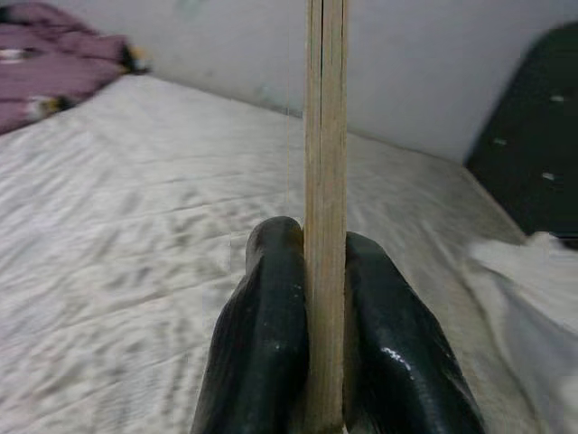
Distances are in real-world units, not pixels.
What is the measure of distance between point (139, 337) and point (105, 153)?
0.485 m

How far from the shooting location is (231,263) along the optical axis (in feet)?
1.941

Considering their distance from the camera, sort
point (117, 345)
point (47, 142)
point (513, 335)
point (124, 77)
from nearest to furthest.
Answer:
point (117, 345) < point (513, 335) < point (47, 142) < point (124, 77)

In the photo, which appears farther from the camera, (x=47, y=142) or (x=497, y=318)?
(x=47, y=142)

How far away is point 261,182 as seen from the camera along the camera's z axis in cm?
85.1

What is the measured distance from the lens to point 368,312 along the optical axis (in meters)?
0.062

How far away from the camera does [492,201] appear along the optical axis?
1.152 metres

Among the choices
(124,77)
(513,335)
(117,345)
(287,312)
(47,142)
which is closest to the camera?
(287,312)

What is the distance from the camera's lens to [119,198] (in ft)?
2.158

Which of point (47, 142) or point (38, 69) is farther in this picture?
point (38, 69)

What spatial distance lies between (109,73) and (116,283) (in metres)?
0.871

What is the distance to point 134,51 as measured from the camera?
4.035 feet

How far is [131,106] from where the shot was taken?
39.96 inches

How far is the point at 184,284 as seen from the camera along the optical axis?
52.8 cm

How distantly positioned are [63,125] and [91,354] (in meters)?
0.631

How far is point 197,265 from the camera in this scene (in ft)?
1.860

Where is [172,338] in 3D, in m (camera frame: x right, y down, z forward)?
(-0.147, 0.151, 0.449)

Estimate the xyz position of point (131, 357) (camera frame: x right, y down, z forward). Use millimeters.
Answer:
(-182, 162, 414)

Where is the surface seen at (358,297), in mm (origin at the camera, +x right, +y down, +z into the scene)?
(12, 15, 66)

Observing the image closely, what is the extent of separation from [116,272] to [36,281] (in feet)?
0.306

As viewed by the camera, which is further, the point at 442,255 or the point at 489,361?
the point at 442,255

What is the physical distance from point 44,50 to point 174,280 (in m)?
0.979

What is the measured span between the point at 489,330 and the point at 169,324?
53.1 cm
